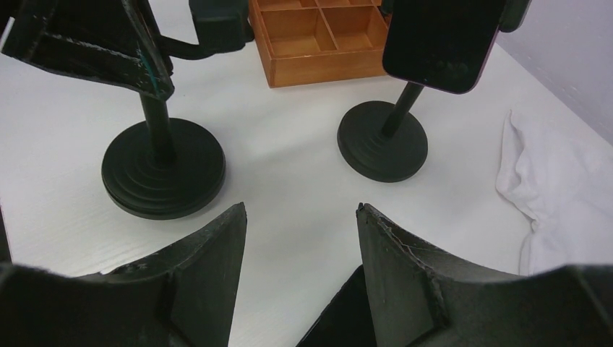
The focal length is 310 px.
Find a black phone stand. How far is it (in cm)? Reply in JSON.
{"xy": [382, 139], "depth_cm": 36.9}
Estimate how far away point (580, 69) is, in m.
0.452
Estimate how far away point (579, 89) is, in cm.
46.2
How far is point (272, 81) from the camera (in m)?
0.398
